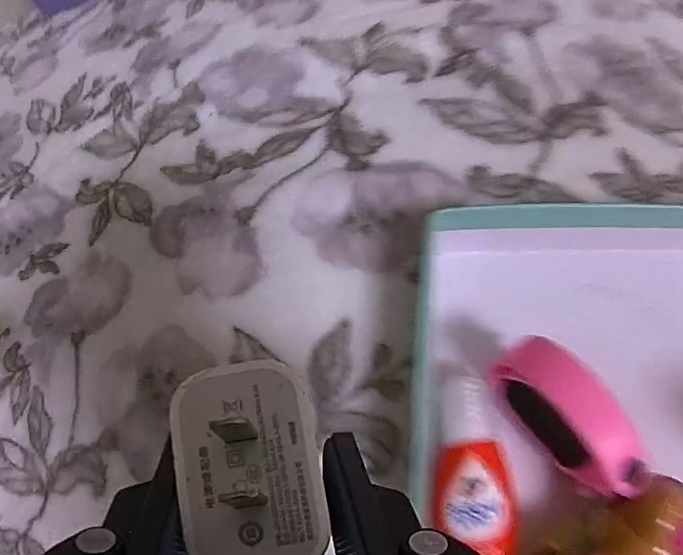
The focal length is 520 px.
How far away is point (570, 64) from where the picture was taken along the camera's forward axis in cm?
24.8

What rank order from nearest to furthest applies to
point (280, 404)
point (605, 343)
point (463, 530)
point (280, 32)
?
point (280, 404)
point (463, 530)
point (605, 343)
point (280, 32)

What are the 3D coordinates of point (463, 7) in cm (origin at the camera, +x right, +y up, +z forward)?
(8.0, 16.4, 27.9)

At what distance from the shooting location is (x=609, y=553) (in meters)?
0.128

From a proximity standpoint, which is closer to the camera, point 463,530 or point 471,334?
point 463,530

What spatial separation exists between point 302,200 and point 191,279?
6.3 centimetres

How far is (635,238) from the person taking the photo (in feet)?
0.632

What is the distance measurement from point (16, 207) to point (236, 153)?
0.454 feet

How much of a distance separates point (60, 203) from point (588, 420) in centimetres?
28.3

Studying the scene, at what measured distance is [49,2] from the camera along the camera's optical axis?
366 mm

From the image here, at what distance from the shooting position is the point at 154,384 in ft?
0.694

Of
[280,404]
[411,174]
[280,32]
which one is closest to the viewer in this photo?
[280,404]

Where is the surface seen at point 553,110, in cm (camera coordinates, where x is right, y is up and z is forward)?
(11.0, 8.4, 23.7)

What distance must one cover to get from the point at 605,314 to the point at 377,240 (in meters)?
0.102

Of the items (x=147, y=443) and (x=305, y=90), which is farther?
(x=305, y=90)

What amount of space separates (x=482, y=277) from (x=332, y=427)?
84mm

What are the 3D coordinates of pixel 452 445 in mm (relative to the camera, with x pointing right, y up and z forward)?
(39, -56, 165)

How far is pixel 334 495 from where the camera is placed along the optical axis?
9.6 centimetres

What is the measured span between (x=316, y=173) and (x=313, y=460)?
17.5 centimetres

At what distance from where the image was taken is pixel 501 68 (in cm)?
25.3

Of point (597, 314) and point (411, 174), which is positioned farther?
point (411, 174)

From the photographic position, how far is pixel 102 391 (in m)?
0.214

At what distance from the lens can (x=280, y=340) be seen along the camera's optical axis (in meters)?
0.211
